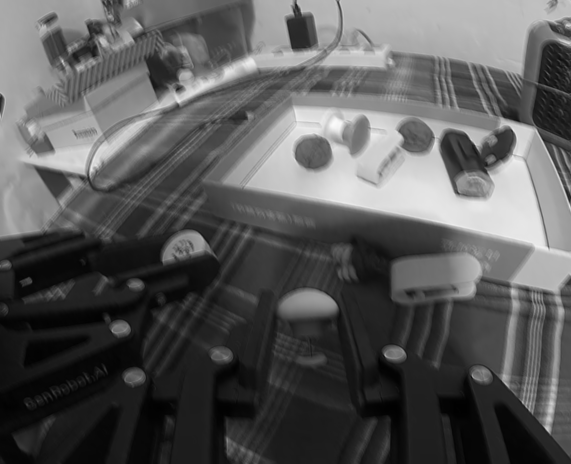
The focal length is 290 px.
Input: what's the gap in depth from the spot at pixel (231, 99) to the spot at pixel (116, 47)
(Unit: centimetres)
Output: In this image, the spot at pixel (116, 47) is behind the spot at pixel (231, 99) by roughly 10 cm.
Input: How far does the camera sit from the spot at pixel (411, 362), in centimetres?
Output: The spot at pixel (411, 362) lies at roughly 7 cm from the camera.
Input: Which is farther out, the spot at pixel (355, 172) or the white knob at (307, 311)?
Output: Of the spot at pixel (355, 172) and the white knob at (307, 311), the camera is farther from the spot at pixel (355, 172).
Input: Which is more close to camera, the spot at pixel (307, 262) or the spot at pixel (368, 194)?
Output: Between the spot at pixel (307, 262) and the spot at pixel (368, 194), the one that comes first in depth is the spot at pixel (307, 262).
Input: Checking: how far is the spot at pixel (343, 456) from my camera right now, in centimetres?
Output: From the viewpoint of this photo, the spot at pixel (343, 456) is 10 cm away.
